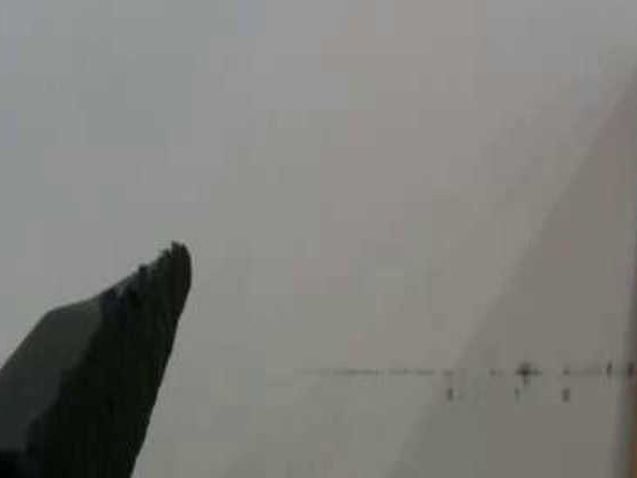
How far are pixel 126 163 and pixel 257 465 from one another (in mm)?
297

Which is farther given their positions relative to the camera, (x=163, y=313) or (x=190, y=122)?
(x=190, y=122)

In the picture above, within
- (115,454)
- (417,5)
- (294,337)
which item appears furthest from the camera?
(294,337)

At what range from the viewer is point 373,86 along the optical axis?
1.641 ft

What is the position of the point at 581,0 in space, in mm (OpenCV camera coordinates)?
(212, -145, 438)

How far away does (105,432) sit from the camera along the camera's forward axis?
9.4 centimetres

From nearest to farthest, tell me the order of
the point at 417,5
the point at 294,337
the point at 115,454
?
the point at 115,454 < the point at 417,5 < the point at 294,337

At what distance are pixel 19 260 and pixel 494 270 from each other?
0.51 metres

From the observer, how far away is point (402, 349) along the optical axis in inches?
22.66

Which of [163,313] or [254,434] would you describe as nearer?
[163,313]

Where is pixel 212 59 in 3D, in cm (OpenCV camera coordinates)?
(-9.4, -12.2, 52.9)

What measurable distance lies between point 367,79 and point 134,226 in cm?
27.3

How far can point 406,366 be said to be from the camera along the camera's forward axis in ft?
1.90

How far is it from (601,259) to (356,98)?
0.831 ft

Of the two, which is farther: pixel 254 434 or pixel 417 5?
pixel 254 434

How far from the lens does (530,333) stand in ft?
1.76

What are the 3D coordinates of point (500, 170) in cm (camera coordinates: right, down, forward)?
(16.5, -4.7, 49.5)

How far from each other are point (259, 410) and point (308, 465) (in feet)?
0.25

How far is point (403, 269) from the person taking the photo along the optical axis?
0.55 m

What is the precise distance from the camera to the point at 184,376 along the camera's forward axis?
652 mm

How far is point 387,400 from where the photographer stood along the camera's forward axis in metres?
0.60

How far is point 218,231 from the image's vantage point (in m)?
0.58

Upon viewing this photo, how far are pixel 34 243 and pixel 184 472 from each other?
26.2cm
